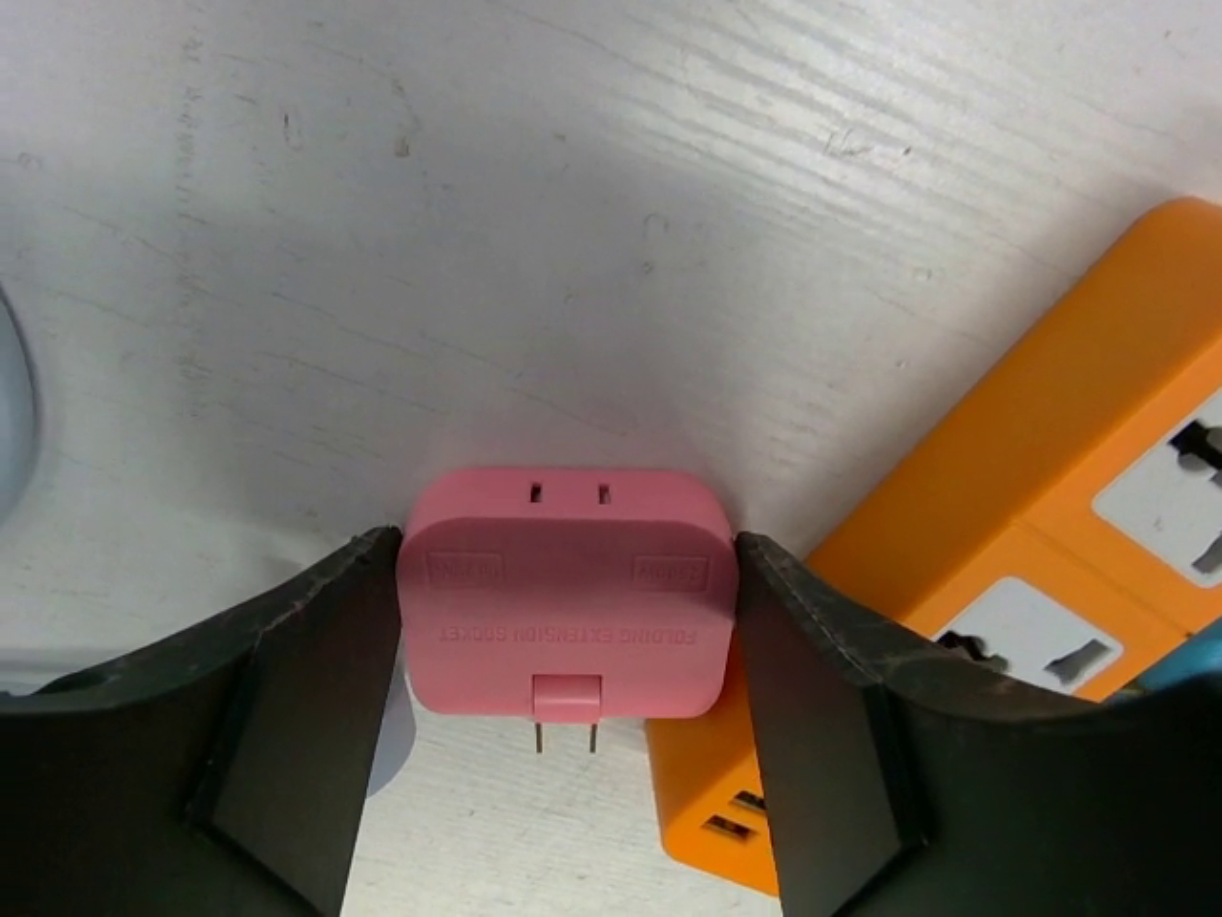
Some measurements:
For a two-finger grasp, how wide is the plug at pixel x=566, y=597?
Answer: I'd say 0.062 m.
